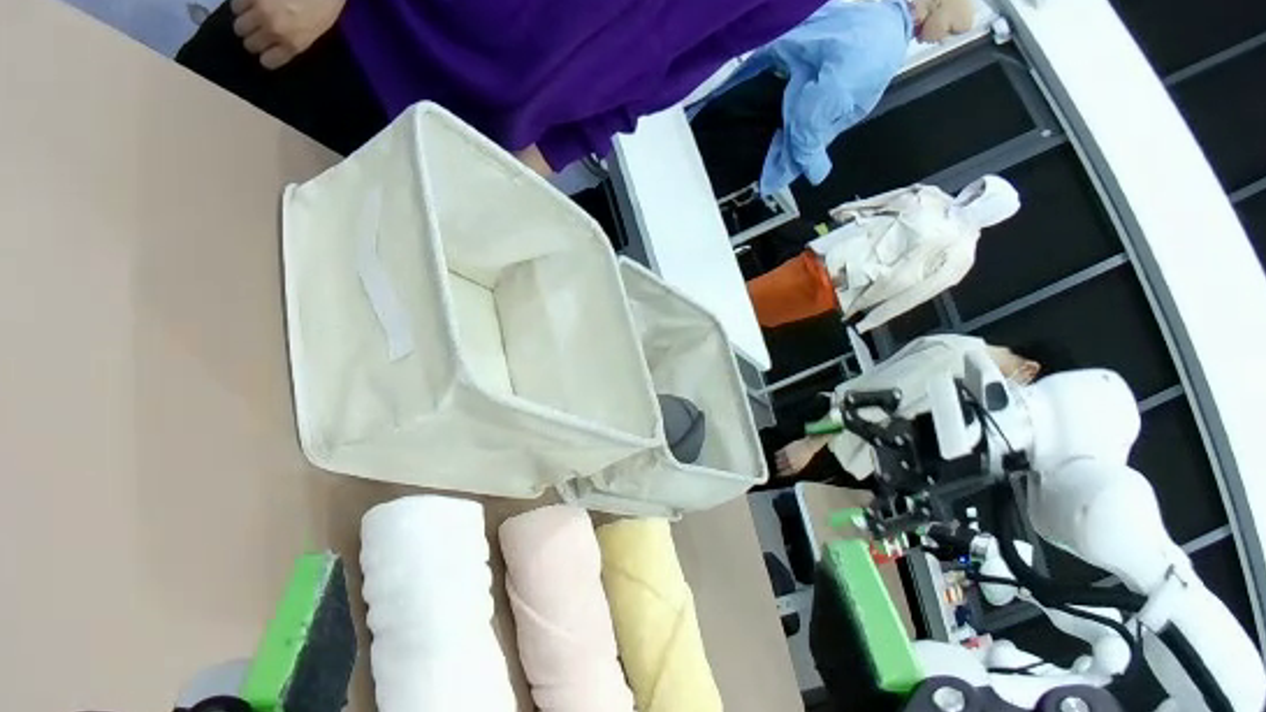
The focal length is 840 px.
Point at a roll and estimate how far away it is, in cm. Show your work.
Position in the image: (564, 629)
Edge pixels: (522, 658), (612, 636)
Size in pixels = √((612 − 522)² + (658 − 636)²) = 93 px
True size ≈ 7.0 cm
Distance = focal length × true size / size in pixels = 840 × 7.0 / 93 = 63.2 cm
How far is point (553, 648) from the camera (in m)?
0.590
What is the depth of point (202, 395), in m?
0.458
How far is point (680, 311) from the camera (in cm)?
98.5
